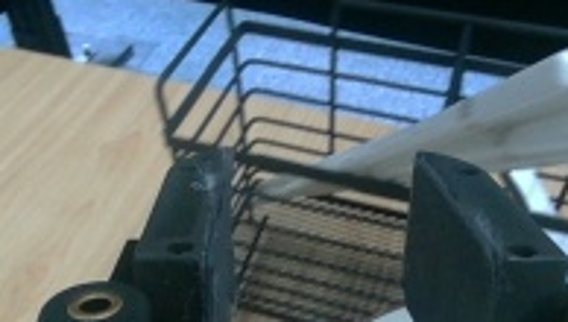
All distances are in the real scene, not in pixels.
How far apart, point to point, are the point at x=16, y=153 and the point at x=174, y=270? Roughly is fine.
0.39 metres
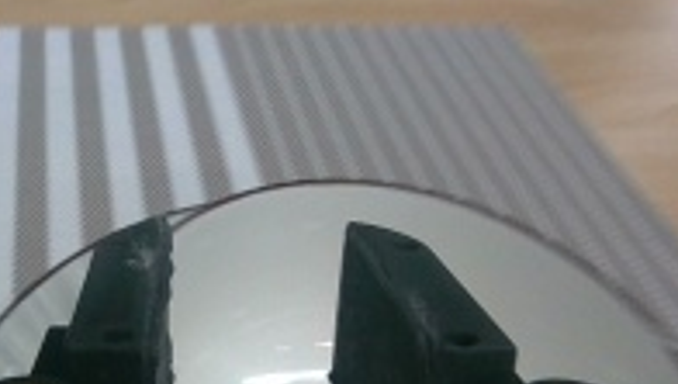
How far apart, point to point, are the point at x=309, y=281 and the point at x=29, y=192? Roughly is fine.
0.13 metres
